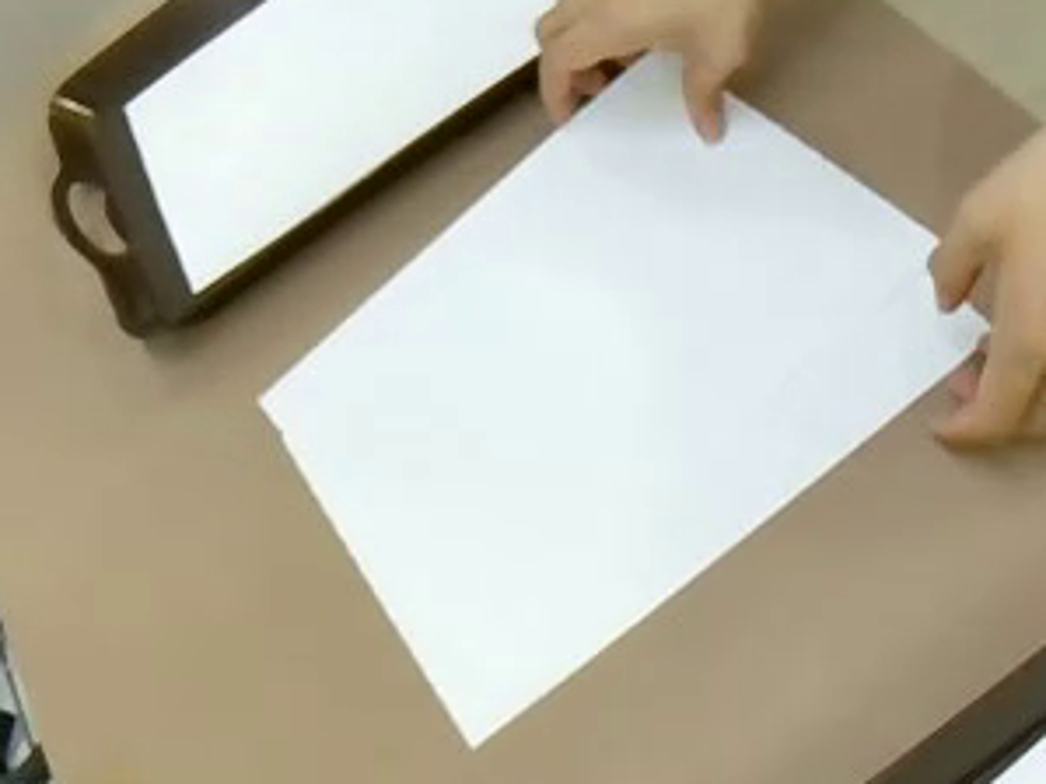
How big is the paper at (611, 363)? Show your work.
Real size ≈ 30.4 cm
Edges: (359, 566), (848, 175)
Size in pixels = sqrt((848 - 359)^2 + (566 - 175)^2) = 626 px
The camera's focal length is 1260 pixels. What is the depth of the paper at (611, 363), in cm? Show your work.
Distance = focal length * real size / size in pixels = 1260 * 30.4 / 626 = 61.2 cm
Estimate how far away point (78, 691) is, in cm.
62.1
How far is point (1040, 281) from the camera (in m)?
0.452
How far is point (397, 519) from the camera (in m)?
0.599
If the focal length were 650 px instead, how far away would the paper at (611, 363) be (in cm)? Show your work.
Distance = focal length * real size / size in pixels = 650 * 30.4 / 626 = 31.6 cm
